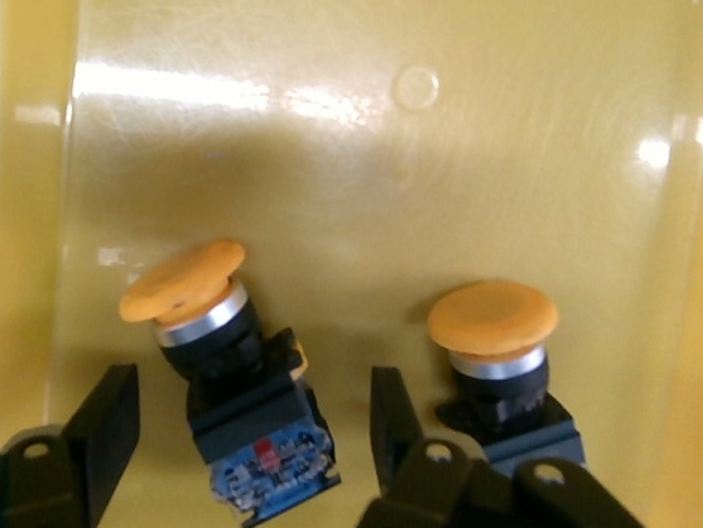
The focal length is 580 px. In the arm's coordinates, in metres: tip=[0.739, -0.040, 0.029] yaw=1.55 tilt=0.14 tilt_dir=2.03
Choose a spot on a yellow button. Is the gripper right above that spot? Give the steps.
Yellow button: at (225, 384)
Spot straight below the gripper: (257, 391)
Error right in the picture ~ -0.009 m
Error up in the picture ~ 0.001 m
Picture right, in the arm's axes = (cos(yaw), sin(yaw)) = (cos(1.55), sin(1.55)) = (0.021, 1.000)
Picture up, in the arm's axes = (-sin(yaw), cos(yaw)) = (-1.000, 0.021)
Move = error right * picture right + error up * picture up = -0.009 * (0.021, 1.000) + 0.001 * (-1.000, 0.021) = (-0.001, -0.009) m
Goal = tip + move = (0.739, -0.040) + (-0.001, -0.009) = (0.738, -0.049) m
Distance to move = sqrt((-0.001)**2 + (-0.009)**2) = 0.009 m
Lined up (within 0.02 m)? 0.009 < 0.02, so yes
